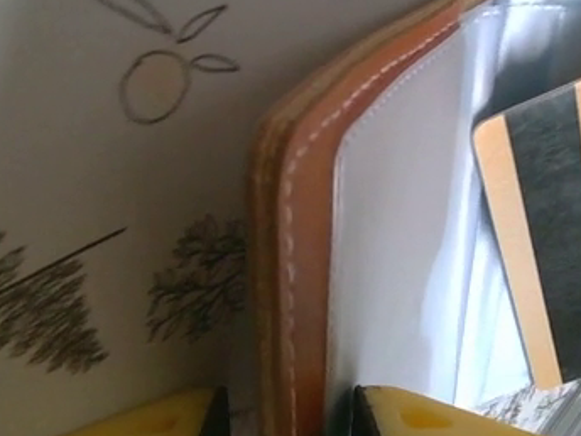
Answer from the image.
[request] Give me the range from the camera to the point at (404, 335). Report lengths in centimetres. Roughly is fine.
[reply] 12 cm
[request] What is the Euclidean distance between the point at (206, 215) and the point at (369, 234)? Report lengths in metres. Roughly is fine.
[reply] 0.03 m
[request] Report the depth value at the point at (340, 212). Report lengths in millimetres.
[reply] 84 mm
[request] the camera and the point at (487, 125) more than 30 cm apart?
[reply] no
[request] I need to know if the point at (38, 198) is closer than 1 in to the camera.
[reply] no
